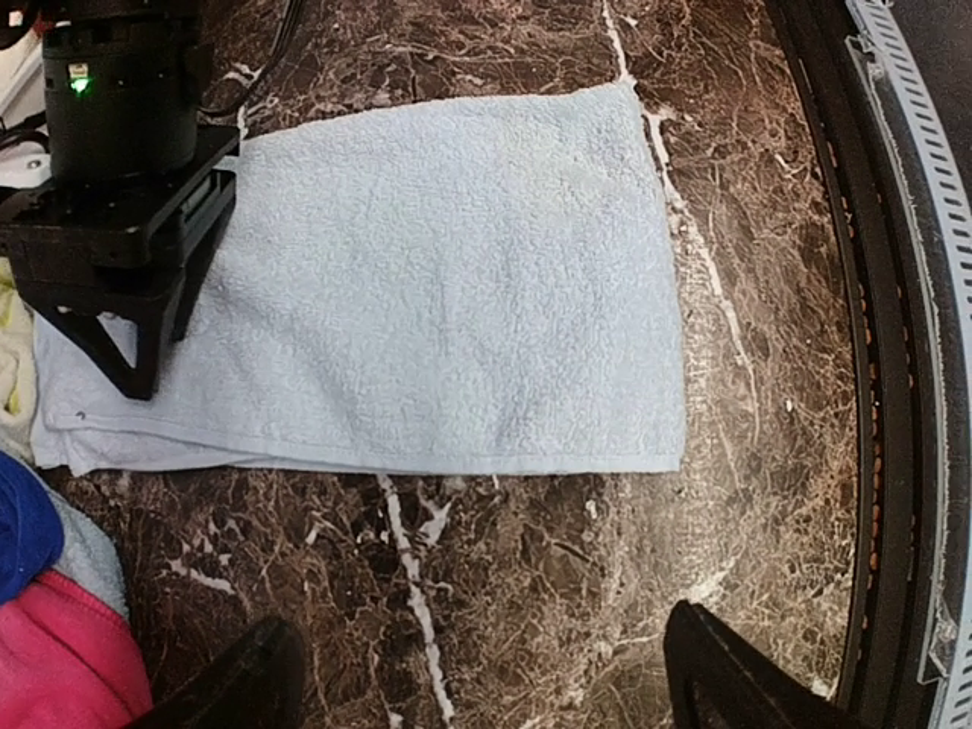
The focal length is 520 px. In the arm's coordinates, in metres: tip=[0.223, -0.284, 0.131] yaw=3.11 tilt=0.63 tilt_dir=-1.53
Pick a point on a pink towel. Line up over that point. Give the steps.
Pink towel: pixel (72, 669)
Going straight down, the gripper lands at: (497, 554)
Gap right in the picture ≈ -0.192 m
Gap up in the picture ≈ -0.066 m
Picture right, in the arm's axes = (cos(yaw), sin(yaw)) = (cos(3.11), sin(3.11)) = (-1.000, 0.032)
Picture up, in the arm's axes = (-sin(yaw), cos(yaw)) = (-0.032, -1.000)
Move = gap right * picture right + gap up * picture up = -0.192 * (-1.000, 0.032) + (-0.066) * (-0.032, -1.000) = (0.194, 0.060) m
New position = tip + move = (0.223, -0.284) + (0.194, 0.060) = (0.417, -0.224) m
Length of the move = sqrt(0.194^2 + 0.060^2) = 0.203 m
Lined up to begin with (within 0.02 m)? 0.203 >= 0.02, so no
